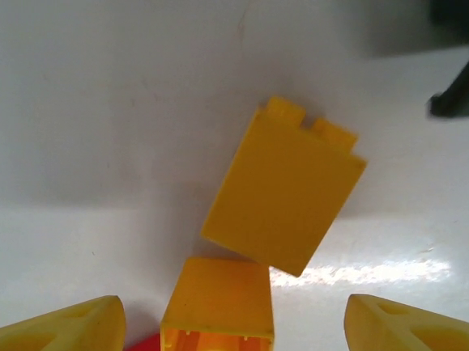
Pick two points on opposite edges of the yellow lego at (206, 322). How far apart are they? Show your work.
True size ≈ 3.2 cm
Endpoints: (161, 322), (273, 322)
Size in pixels = 273 − 161 = 112 px
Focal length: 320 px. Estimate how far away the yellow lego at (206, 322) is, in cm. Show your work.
Depth = focal length × true size / size in pixels = 320 × 3.2 / 112 = 9.1 cm
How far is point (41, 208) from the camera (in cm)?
12.7
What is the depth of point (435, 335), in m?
0.070
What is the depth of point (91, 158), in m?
0.118
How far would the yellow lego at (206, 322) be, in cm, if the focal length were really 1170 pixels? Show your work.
Depth = focal length × true size / size in pixels = 1170 × 3.2 / 112 = 33.4 cm
